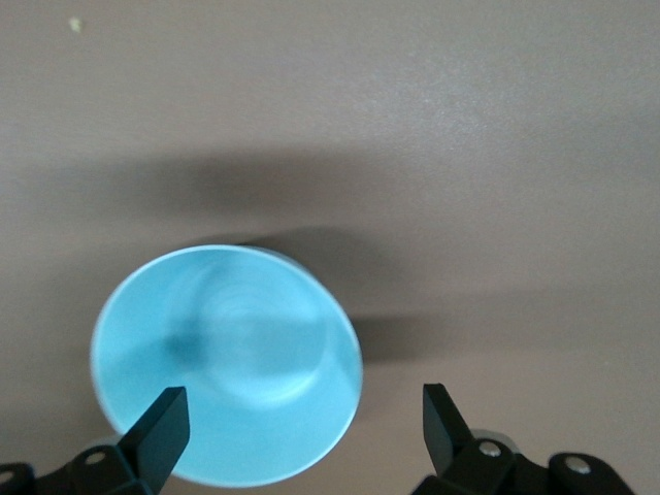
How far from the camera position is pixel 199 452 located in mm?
205

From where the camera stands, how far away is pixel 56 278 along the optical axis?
0.210 metres

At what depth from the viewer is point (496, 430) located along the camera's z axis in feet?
0.744

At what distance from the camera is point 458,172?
193 millimetres

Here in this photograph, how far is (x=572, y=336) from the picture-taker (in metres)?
0.212

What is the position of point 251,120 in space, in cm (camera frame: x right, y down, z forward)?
(-3.9, -6.1, 18.9)

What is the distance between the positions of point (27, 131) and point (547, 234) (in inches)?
10.29

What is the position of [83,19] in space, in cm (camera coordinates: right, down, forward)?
(-11.4, -10.5, 18.0)

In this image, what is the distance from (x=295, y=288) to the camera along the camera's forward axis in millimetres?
208

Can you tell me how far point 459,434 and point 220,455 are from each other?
0.141 m

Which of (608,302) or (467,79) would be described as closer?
(467,79)

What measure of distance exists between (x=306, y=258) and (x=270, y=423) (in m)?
0.091

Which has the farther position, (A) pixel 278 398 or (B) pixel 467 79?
(A) pixel 278 398

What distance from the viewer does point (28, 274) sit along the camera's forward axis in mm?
210

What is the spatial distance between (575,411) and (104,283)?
269mm

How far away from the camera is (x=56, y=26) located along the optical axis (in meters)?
0.181

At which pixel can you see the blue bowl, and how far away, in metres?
(227, 361), 0.219 metres
